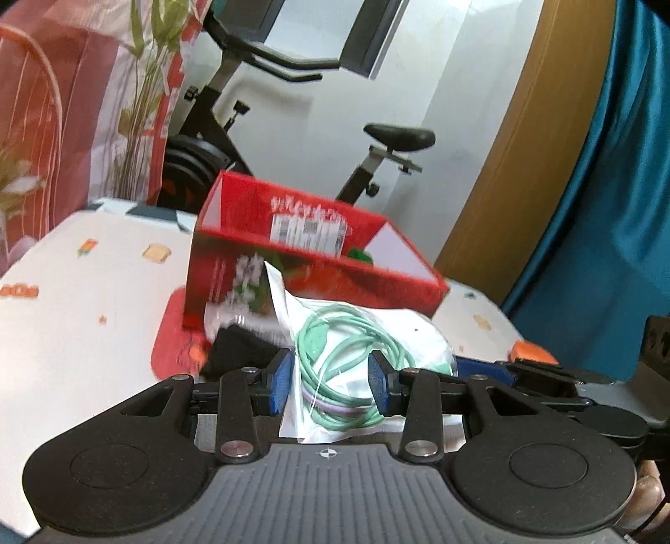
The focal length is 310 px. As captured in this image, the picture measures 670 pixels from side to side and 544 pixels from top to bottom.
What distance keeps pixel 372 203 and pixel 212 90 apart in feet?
2.802

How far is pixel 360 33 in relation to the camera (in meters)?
1.082

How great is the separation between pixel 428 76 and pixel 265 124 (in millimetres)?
735

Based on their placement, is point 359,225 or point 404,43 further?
point 404,43

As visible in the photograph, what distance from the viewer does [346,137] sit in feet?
3.972

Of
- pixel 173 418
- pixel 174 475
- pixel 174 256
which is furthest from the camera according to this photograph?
pixel 174 256

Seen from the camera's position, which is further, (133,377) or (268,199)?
(268,199)

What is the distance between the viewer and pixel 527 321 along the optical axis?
27.03 inches

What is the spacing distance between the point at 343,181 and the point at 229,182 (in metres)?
0.920

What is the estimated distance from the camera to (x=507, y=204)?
791mm

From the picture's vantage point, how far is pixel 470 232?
0.824 meters

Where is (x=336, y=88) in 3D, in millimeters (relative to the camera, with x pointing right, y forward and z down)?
(29, 1097, -789)

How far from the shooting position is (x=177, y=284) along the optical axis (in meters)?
0.388

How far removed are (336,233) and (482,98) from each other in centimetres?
78.7

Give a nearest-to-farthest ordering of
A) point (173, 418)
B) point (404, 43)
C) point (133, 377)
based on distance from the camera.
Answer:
point (173, 418) → point (133, 377) → point (404, 43)

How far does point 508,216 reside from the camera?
81.4 centimetres

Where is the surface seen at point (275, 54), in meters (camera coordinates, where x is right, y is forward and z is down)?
(-0.131, 0.609, -0.558)

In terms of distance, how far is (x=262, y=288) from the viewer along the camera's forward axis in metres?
0.318

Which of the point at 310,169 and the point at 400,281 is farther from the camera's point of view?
the point at 310,169

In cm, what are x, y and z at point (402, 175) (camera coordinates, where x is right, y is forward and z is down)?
(32.6, 130.2, -47.1)

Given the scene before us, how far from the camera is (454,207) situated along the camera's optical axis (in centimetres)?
91.5

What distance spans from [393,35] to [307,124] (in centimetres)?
55.5

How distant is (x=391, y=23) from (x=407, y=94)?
1.243ft
